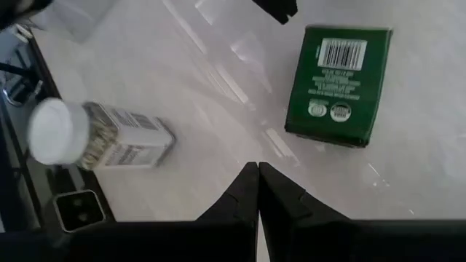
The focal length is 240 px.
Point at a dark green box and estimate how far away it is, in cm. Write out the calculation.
Pixel: (340, 72)
Opposite edges: (326, 141), (349, 28)
Size in the image = sqrt((349 - 326)^2 + (141 - 28)^2) = 115 px
Actual size: about 8.1 cm
Depth = focal length * actual size / size in the image = 240 * 8.1 / 115 = 16.9 cm
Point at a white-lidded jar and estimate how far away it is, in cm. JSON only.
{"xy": [96, 135], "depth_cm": 16.0}
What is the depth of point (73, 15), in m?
0.341
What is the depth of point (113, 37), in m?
0.304
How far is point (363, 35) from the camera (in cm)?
15.9
